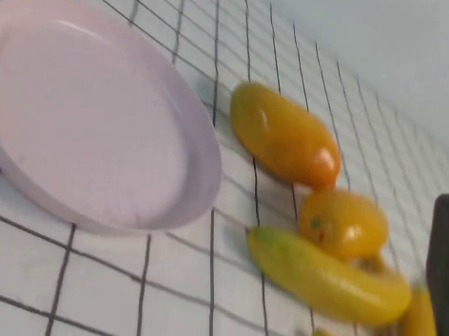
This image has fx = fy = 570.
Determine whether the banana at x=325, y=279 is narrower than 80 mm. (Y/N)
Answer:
Y
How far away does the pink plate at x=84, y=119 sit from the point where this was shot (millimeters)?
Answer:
366 mm
